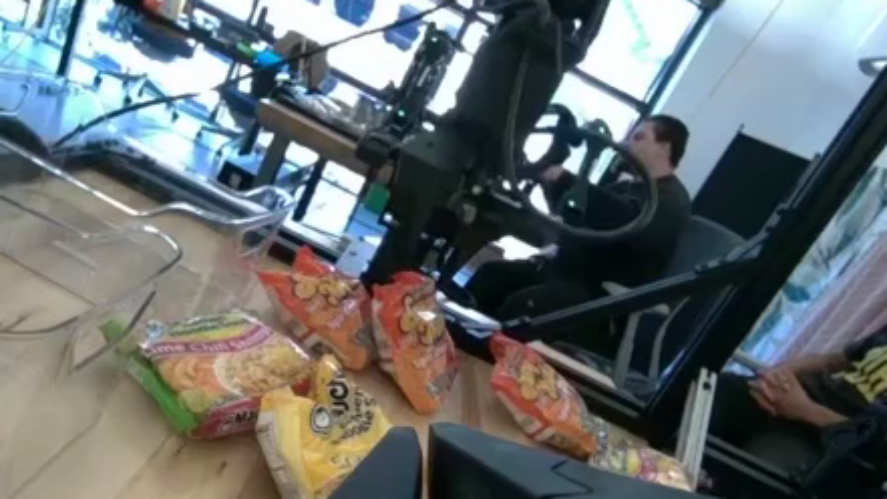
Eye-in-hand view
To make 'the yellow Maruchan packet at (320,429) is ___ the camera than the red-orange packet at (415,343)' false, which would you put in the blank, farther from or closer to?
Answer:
Farther from
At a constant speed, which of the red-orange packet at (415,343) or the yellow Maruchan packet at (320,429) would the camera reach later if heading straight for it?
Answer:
The red-orange packet
